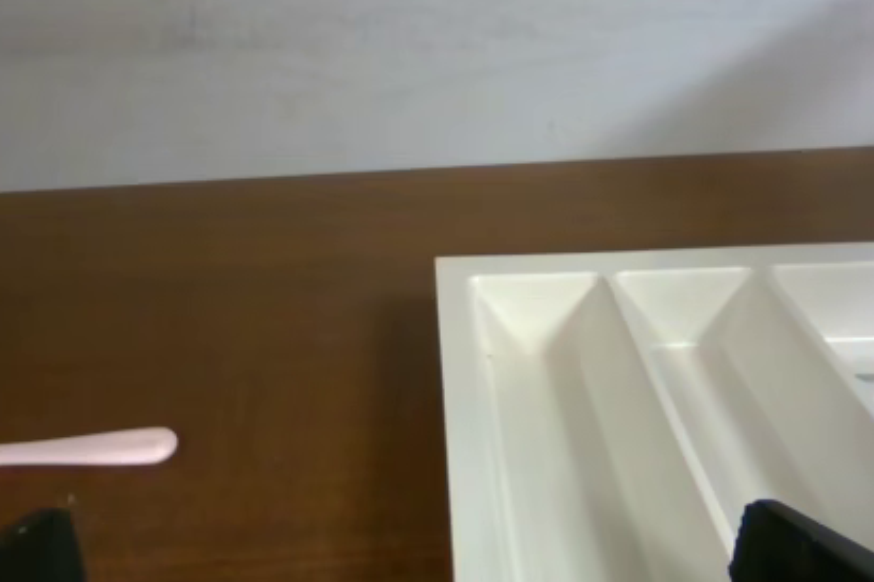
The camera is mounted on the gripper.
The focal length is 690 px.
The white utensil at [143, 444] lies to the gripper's left.
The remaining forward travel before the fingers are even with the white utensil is 8.0 inches.
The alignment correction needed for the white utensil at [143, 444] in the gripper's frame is 5.2 inches to the left and 5.6 inches down.
